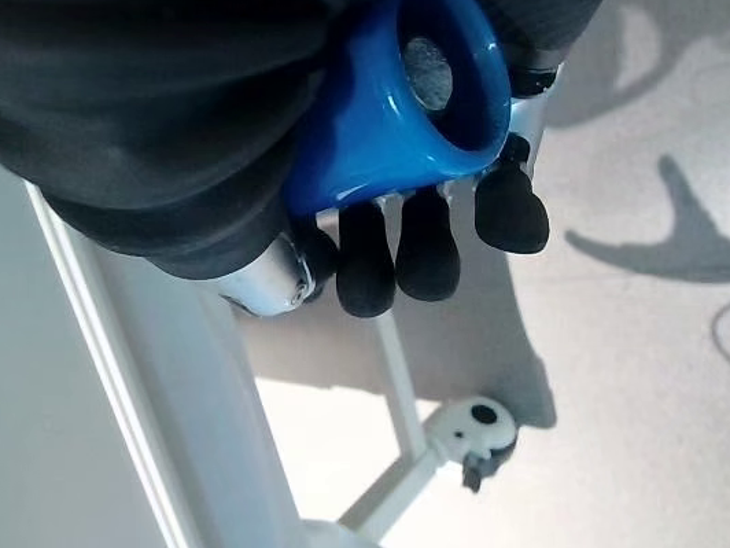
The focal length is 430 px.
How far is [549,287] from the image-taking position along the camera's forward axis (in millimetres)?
599

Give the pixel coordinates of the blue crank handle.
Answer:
(395, 109)

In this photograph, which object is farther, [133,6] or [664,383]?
[664,383]

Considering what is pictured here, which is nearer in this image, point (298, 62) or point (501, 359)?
point (298, 62)

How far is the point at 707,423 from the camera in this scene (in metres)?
0.53

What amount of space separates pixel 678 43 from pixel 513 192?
0.49 m

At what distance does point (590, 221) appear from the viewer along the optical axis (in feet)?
1.79

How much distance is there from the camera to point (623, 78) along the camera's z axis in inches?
19.01

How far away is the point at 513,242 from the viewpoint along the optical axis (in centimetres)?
11.8

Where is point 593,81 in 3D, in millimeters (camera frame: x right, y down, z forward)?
(266, -224, 499)

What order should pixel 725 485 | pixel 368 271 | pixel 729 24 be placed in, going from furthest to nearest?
pixel 725 485
pixel 729 24
pixel 368 271

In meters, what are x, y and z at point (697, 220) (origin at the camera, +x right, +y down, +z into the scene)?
(0.375, -0.060, 0.480)

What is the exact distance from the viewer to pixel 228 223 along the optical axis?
0.221ft

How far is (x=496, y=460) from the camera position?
0.62 m

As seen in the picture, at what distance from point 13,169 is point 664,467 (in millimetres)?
738

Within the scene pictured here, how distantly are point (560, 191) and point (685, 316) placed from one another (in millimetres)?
209

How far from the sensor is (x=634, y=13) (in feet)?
1.51

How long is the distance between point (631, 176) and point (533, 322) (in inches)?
9.14
